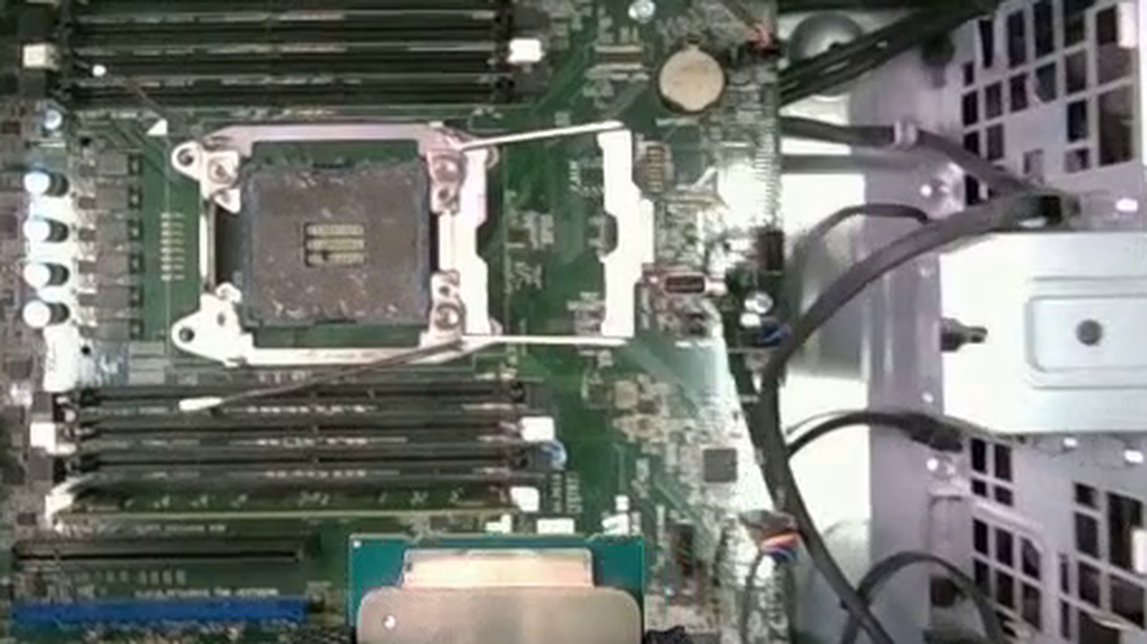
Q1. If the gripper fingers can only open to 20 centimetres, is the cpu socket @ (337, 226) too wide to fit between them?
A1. Nope.

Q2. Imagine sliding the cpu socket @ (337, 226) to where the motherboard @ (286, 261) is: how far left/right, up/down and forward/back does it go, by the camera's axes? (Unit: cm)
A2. Left: 1.6 centimetres; down: 1.1 centimetres; back: 0.1 centimetres.

